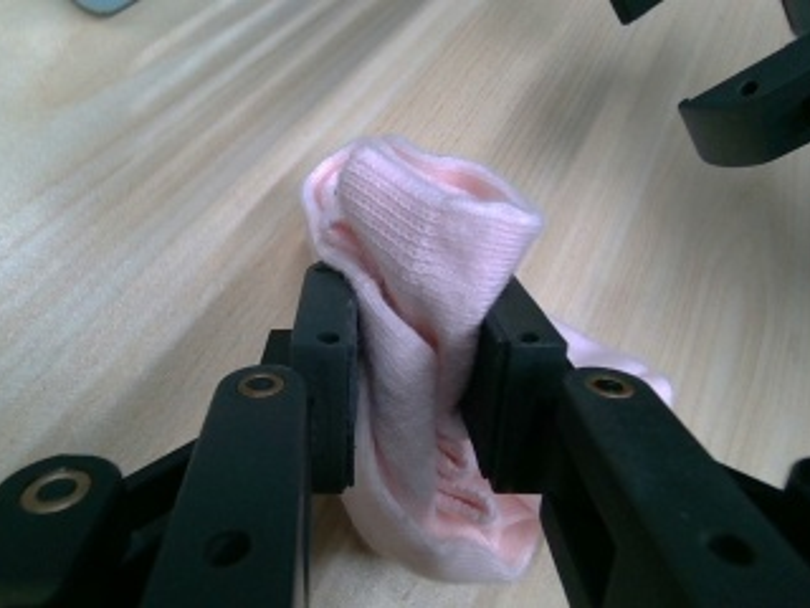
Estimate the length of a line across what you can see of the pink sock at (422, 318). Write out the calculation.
Actual size ~ 7.2 cm
Edges: (422, 153), (422, 573)
Apparent size = 573 - 153 = 420 px
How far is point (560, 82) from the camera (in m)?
0.184
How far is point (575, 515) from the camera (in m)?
0.070
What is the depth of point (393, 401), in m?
0.088
